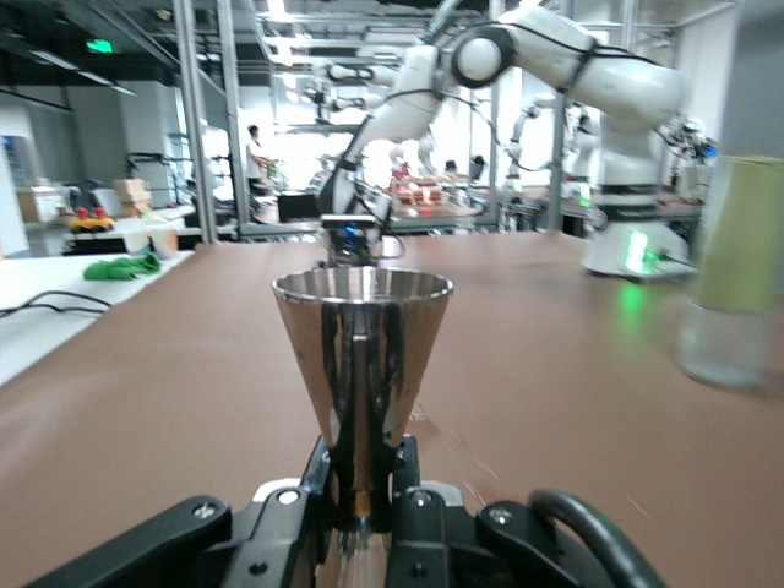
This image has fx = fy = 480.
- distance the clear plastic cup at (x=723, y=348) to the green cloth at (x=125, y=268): 46.6 in
